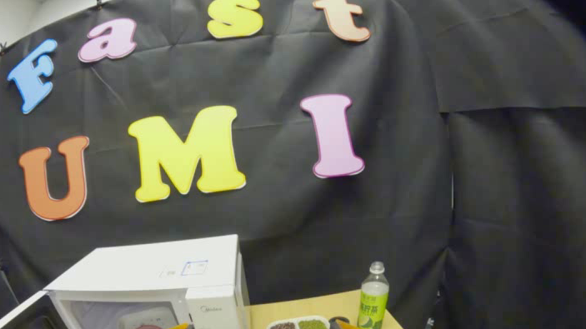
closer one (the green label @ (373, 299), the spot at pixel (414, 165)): The green label @ (373, 299)
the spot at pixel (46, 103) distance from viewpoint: 0.64 m
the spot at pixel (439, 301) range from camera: 0.87 m
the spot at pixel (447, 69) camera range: 0.83 m
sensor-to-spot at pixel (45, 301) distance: 0.27 m
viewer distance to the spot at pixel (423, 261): 0.87 m
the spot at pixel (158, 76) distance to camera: 0.78 m
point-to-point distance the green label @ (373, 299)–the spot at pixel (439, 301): 0.70 m
